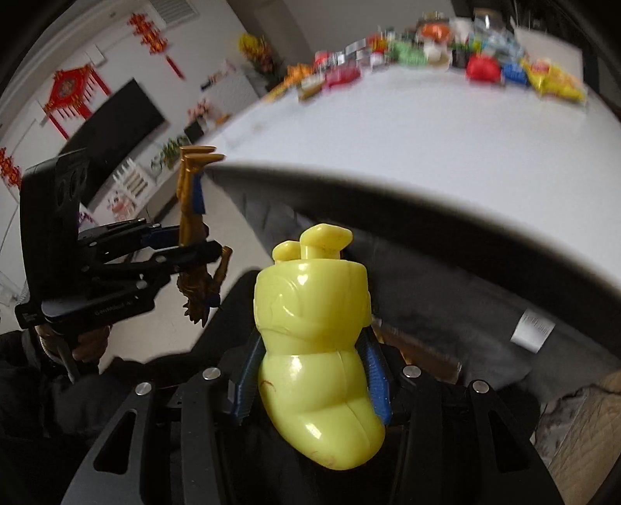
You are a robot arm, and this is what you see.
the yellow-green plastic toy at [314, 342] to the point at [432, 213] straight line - 106 mm
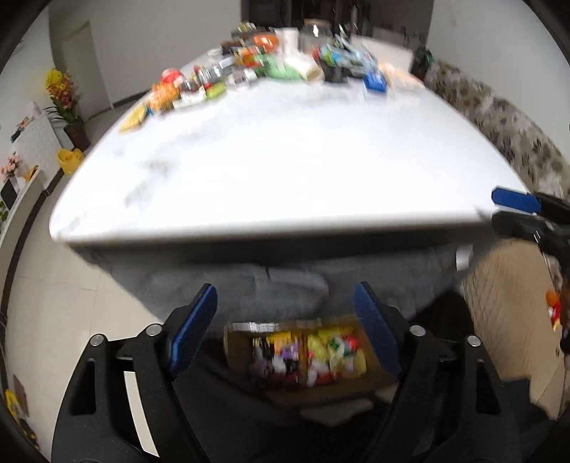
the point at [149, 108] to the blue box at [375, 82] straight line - 432 mm
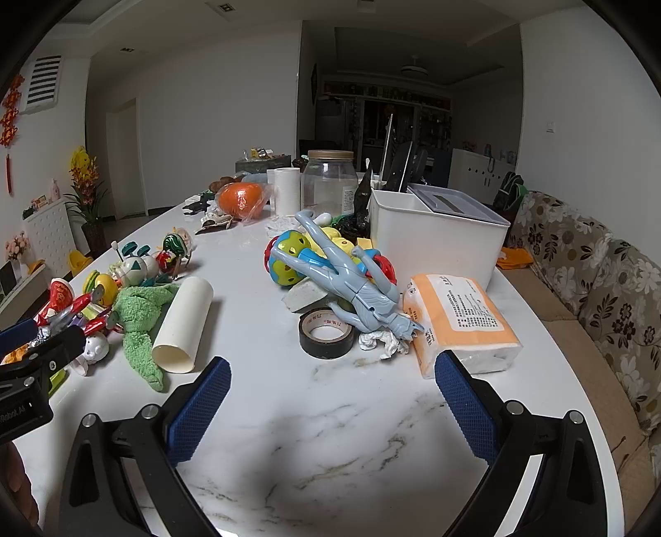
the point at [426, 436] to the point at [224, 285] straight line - 277 mm
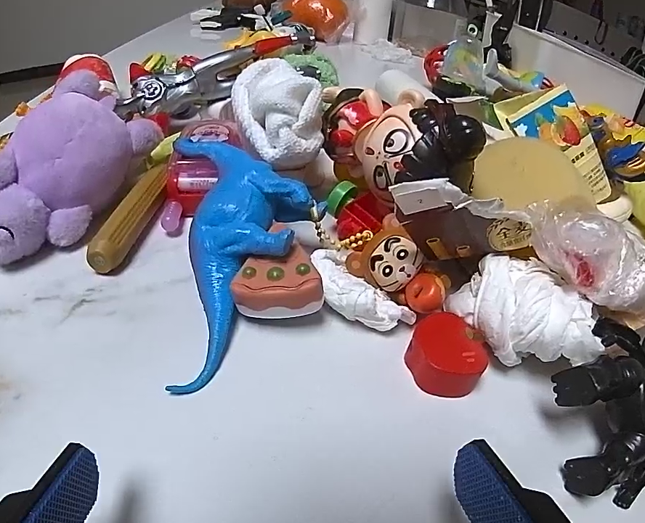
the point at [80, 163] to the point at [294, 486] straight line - 178 mm
